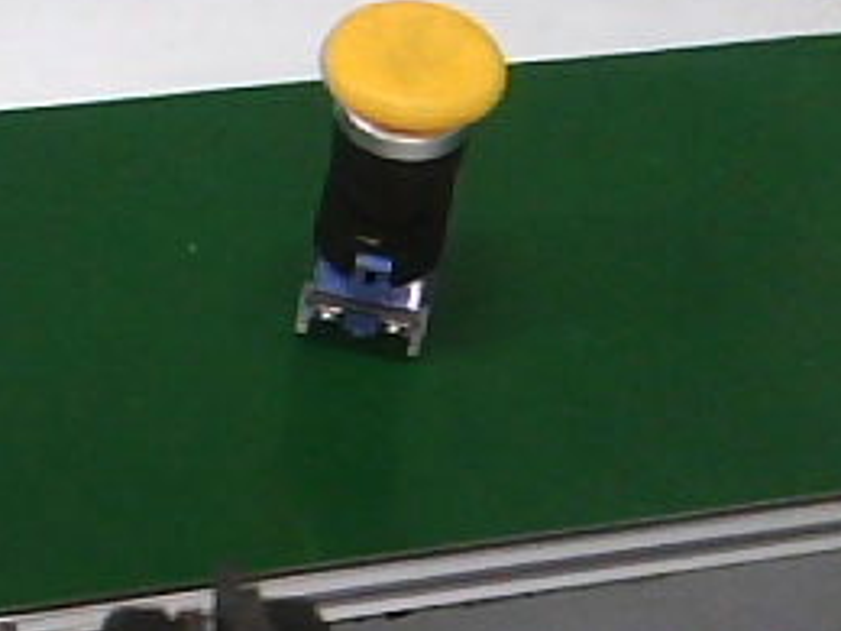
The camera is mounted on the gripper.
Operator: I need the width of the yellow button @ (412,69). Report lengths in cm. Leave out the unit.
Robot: 3.5
